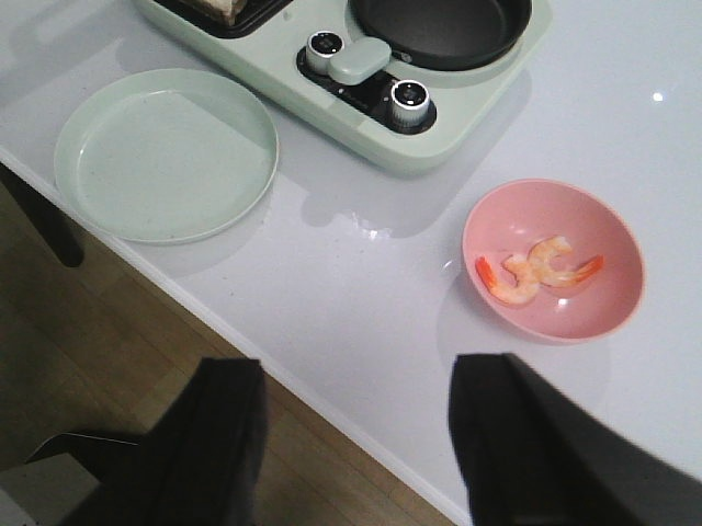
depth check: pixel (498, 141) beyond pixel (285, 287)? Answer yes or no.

Yes

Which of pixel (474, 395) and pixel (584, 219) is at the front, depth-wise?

Pixel (474, 395)

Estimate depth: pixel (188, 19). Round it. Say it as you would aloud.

Forty-eight centimetres

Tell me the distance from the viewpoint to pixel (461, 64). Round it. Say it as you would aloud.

Forty-six centimetres

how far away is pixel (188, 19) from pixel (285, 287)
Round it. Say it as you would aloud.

Twenty-six centimetres

